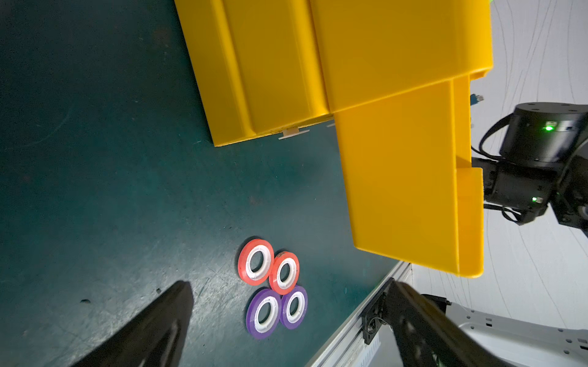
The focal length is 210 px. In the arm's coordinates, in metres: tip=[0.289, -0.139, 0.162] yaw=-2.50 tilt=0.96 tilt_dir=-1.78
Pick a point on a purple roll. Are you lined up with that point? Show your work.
Purple roll: at (266, 297)
Going straight down, the gripper lands at: (178, 246)
Offset right in the picture ≈ 0.106 m
Offset up in the picture ≈ -0.075 m
Picture right, in the arm's axes = (cos(yaw), sin(yaw)) = (cos(-2.50), sin(-2.50)) = (-0.801, -0.598)
Picture up, in the arm's axes = (-sin(yaw), cos(yaw)) = (0.598, -0.801)
Move = offset right · picture right + offset up · picture up = 0.106 · (-0.801, -0.598) + (-0.075) · (0.598, -0.801) = (-0.130, -0.003) m
Goal = tip + move = (0.289, -0.139) + (-0.130, -0.003) = (0.159, -0.142) m
Length of the move = √((-0.130)² + (-0.003)²) = 0.130 m
Lined up (within 0.02 m)? 0.130 ≥ 0.02, so no
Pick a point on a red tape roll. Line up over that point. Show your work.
Red tape roll: at (286, 257)
Going straight down, the gripper lands at: (178, 246)
Offset right in the picture ≈ 0.140 m
Offset up in the picture ≈ -0.035 m
Picture right, in the arm's axes = (cos(yaw), sin(yaw)) = (cos(-2.50), sin(-2.50)) = (-0.801, -0.598)
Picture up, in the arm's axes = (-sin(yaw), cos(yaw)) = (0.598, -0.801)
Move = offset right · picture right + offset up · picture up = 0.140 · (-0.801, -0.598) + (-0.035) · (0.598, -0.801) = (-0.133, -0.056) m
Goal = tip + move = (0.289, -0.139) + (-0.133, -0.056) = (0.156, -0.195) m
Length of the move = √((-0.133)² + (-0.056)²) = 0.144 m
Lined up to begin with (within 0.02 m)? 0.144 ≥ 0.02, so no
